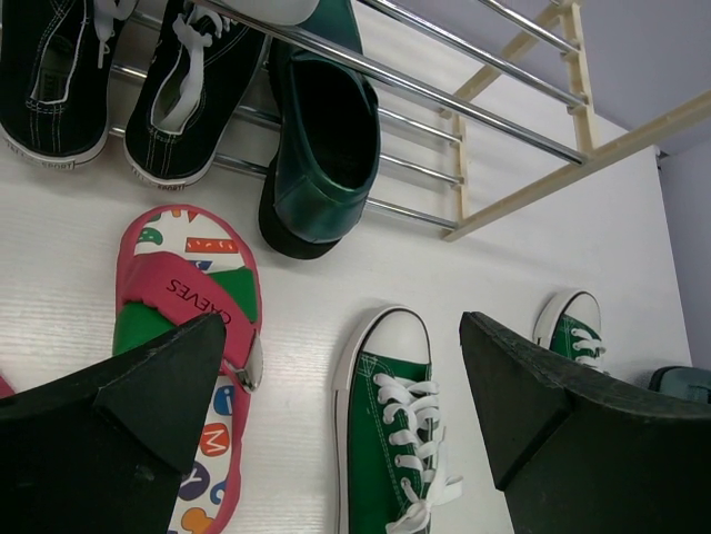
Judging by eye, the pink-edged flip-flop at pixel (191, 287) is 28.9 centimeters from the camera.
In camera coordinates, point (406, 134) has a depth of 52.8 centimeters.
Point (564, 125) appears at a camera distance of 69.5 centimeters.
From where the picture was taken, the shoe shelf at pixel (578, 156) is about 34.7 centimeters away.
Point (403, 480) lies at roughly 34.2 centimeters from the camera.
From point (403, 480) to the pink-edged flip-flop at pixel (191, 287) it is 21.9 centimeters.
Looking through the camera, point (26, 25) is about 29.6 centimeters away.
